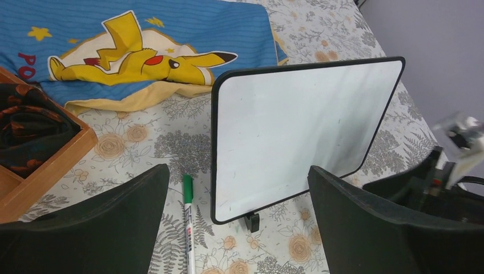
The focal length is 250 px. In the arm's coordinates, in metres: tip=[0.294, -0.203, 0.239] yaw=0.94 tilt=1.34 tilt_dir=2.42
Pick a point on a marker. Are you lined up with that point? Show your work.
Marker: at (187, 178)
Spot straight below the gripper: (187, 219)
Gap right in the image ≈ -0.005 m
Gap up in the image ≈ 0.058 m
Image right, in the arm's axes = (cos(yaw), sin(yaw)) = (cos(0.94), sin(0.94)) = (0.590, 0.808)
Image up, in the arm's axes = (-sin(yaw), cos(yaw)) = (-0.808, 0.590)
Move = gap right * image right + gap up * image up = -0.005 * (0.590, 0.808) + 0.058 * (-0.808, 0.590) = (-0.050, 0.030) m
Target = tip + move = (0.294, -0.203) + (-0.050, 0.030) = (0.244, -0.173) m
Length of the move = sqrt((-0.050)^2 + 0.030^2) = 0.058 m
Lined up (within 0.02 m)? 0.058 >= 0.02, so no
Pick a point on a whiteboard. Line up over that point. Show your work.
Whiteboard: at (298, 113)
Spot straight below the gripper: (187, 219)
Gap right in the image ≈ 0.100 m
Gap up in the image ≈ 0.107 m
Image right, in the arm's axes = (cos(yaw), sin(yaw)) = (cos(0.94), sin(0.94)) = (0.590, 0.808)
Image up, in the arm's axes = (-sin(yaw), cos(yaw)) = (-0.808, 0.590)
Move = gap right * image right + gap up * image up = 0.100 * (0.590, 0.808) + 0.107 * (-0.808, 0.590) = (-0.027, 0.144) m
Target = tip + move = (0.294, -0.203) + (-0.027, 0.144) = (0.267, -0.059) m
Length of the move = sqrt((-0.027)^2 + 0.144^2) = 0.147 m
Already lined up (within 0.02 m)? 0.147 >= 0.02, so no
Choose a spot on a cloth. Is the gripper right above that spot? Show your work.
Cloth: at (37, 128)
Spot straight below the gripper: (187, 219)
Gap right in the image ≈ -0.185 m
Gap up in the image ≈ 0.085 m
Image right, in the arm's axes = (cos(yaw), sin(yaw)) = (cos(0.94), sin(0.94)) = (0.590, 0.808)
Image up, in the arm's axes = (-sin(yaw), cos(yaw)) = (-0.808, 0.590)
Move = gap right * image right + gap up * image up = -0.185 * (0.590, 0.808) + 0.085 * (-0.808, 0.590) = (-0.178, -0.099) m
Target = tip + move = (0.294, -0.203) + (-0.178, -0.099) = (0.116, -0.302) m
Length of the move = sqrt((-0.178)^2 + (-0.099)^2) = 0.204 m
Lined up (within 0.02 m)? 0.204 >= 0.02, so no
